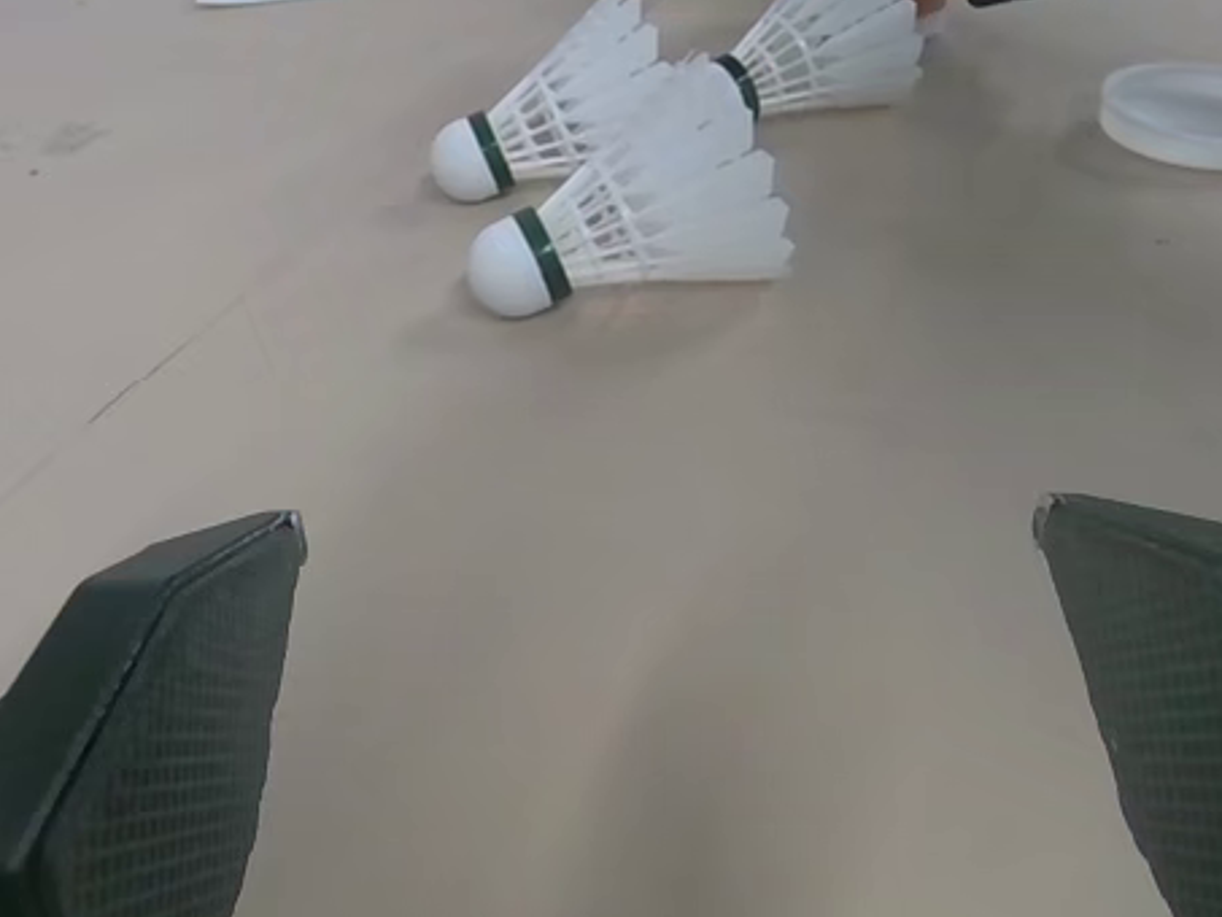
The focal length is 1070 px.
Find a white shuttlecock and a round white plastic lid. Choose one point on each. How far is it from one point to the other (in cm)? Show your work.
White shuttlecock: pixel (600, 71), depth ≈ 32.9 cm
Round white plastic lid: pixel (1193, 117), depth ≈ 35.1 cm
Difference across the image ≈ 19.7 cm
Depth difference = 35.1 - 32.9 = 2.2 cm
Total distance = sqrt(difference across the image^2 + depth difference^2) = sqrt(19.7^2 + 2.2^2) = 19.8 cm
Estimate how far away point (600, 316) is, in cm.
28.8
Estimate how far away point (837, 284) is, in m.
0.30
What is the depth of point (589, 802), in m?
0.17
